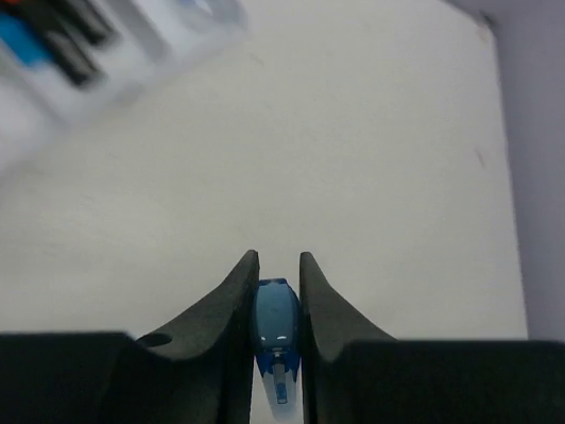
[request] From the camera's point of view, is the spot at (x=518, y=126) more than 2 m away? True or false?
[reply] False
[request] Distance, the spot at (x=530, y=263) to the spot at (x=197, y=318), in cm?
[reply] 80.9 cm
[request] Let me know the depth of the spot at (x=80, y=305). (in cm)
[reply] 31.1 cm
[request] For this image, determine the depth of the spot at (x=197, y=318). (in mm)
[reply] 92 mm
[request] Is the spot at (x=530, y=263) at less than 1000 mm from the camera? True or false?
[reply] True
